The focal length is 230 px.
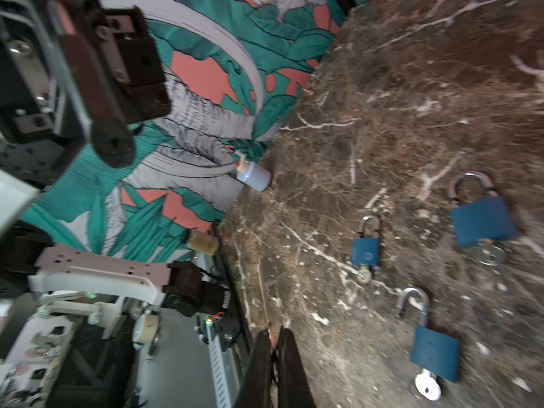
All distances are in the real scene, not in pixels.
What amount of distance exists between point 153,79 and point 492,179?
1.097 ft

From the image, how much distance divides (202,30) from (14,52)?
0.57m

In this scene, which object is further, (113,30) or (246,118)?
(246,118)

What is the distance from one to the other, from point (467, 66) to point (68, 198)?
2.871 ft

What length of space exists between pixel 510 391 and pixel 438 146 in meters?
0.25

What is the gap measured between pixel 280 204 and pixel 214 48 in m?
0.42

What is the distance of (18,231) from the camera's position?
1.156 feet

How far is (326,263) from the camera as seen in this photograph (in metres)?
0.36

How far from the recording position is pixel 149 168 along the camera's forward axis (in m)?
0.65

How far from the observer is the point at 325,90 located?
22.73 inches

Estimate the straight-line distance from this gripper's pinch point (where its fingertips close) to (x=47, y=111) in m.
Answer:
0.16

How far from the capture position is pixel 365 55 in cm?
50.8

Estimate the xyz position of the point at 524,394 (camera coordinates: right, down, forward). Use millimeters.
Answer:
(196, 138, 173)

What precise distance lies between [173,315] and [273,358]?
770 millimetres

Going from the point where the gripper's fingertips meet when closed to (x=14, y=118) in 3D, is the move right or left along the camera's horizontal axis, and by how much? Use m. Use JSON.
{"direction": "left", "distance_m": 0.151}

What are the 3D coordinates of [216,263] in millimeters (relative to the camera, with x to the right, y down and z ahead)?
(-157, 159, 644)

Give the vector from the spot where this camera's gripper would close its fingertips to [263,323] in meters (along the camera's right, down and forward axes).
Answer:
(-0.015, 0.154, 0.324)

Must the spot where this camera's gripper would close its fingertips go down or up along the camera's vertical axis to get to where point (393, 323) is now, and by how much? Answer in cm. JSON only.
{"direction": "down", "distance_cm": 7.6}

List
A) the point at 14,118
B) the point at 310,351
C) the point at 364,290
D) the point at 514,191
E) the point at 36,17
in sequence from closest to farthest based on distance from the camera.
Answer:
the point at 36,17 → the point at 14,118 → the point at 514,191 → the point at 364,290 → the point at 310,351

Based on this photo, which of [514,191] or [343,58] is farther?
[343,58]

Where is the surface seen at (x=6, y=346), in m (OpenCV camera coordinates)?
(-0.821, 0.411, 0.689)

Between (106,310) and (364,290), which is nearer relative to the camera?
(364,290)

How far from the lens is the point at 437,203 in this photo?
0.28 m

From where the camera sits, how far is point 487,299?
21.0 centimetres

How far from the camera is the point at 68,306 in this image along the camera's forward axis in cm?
104.2

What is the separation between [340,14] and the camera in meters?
0.69

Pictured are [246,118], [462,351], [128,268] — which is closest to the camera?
[462,351]
